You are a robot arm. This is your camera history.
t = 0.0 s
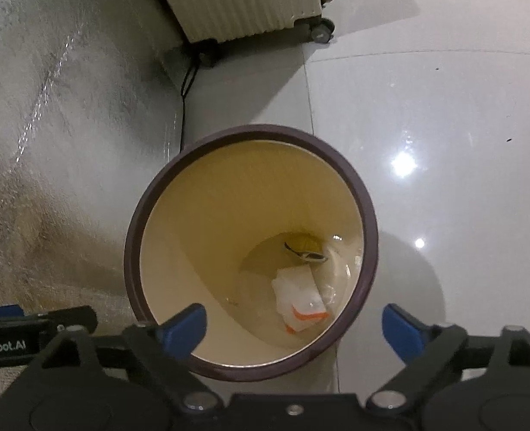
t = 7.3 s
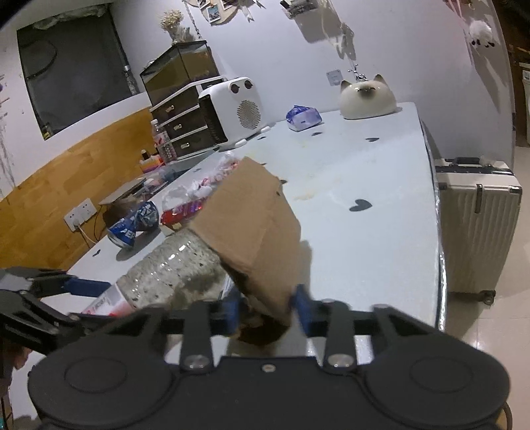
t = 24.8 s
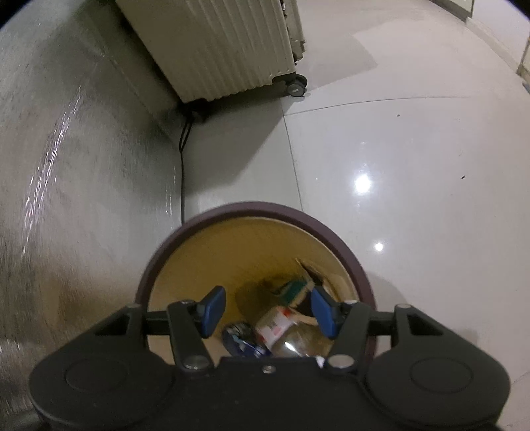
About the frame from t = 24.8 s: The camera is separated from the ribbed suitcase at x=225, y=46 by 0.471 m.
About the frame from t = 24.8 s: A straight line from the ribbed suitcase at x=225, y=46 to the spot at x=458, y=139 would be 0.638 m long.
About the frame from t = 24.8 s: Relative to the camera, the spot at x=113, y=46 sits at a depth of 0.322 m.
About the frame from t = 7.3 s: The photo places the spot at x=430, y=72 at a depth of 0.556 m.
